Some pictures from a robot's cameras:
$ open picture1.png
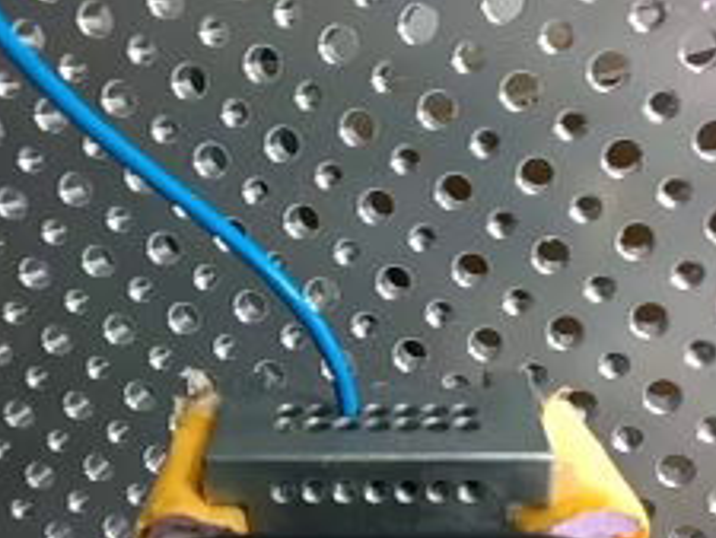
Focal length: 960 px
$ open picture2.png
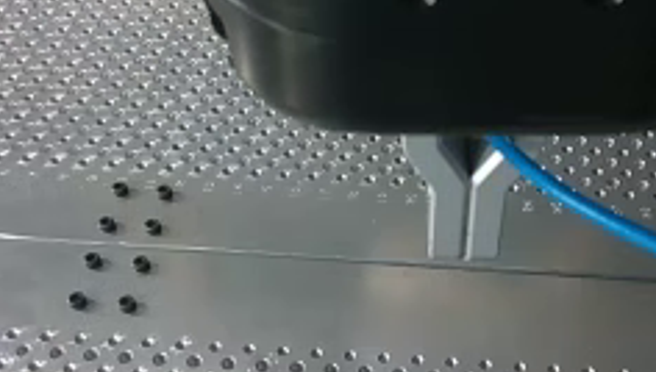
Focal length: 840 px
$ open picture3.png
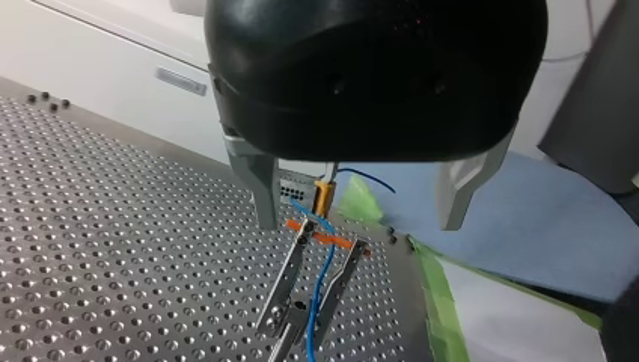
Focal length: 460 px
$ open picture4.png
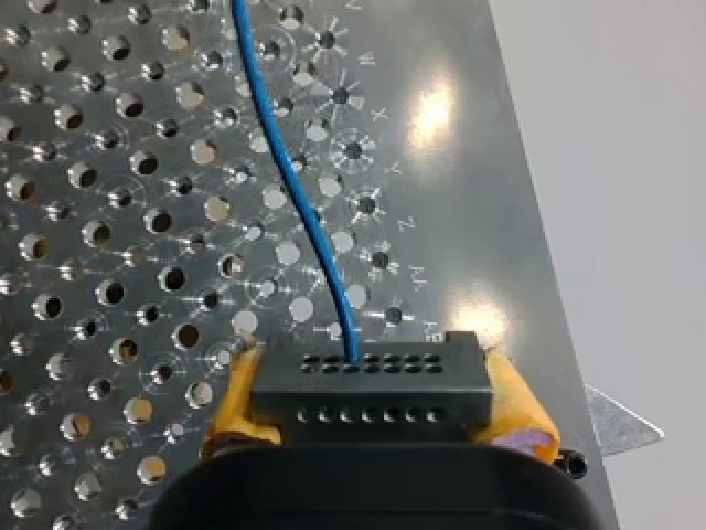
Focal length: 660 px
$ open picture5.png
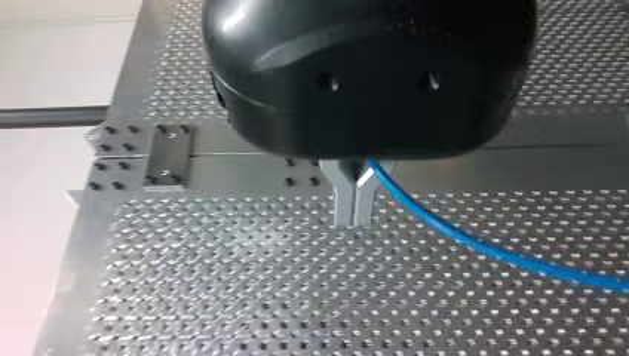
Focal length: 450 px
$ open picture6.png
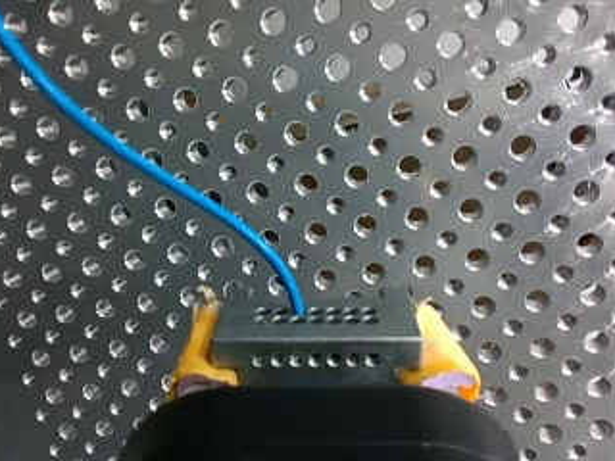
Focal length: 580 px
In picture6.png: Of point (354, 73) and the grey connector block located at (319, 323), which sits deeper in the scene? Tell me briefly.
Looks like point (354, 73).
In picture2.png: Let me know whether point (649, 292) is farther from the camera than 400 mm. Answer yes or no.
Yes.
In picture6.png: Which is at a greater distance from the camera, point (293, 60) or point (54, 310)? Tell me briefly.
Probably point (54, 310).
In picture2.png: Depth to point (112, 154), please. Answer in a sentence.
It's roughly 614 mm from the lens.
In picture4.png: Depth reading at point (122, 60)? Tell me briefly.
About 228 mm from the camera.
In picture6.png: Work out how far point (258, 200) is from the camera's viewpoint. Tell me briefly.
Close to 233 mm.
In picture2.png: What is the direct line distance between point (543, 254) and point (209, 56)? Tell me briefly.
Somewhere around 310 mm.
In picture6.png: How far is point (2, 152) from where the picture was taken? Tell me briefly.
Roughly 243 mm from the viewpoint.
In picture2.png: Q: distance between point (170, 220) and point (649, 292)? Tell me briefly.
Estimated: 312 mm.
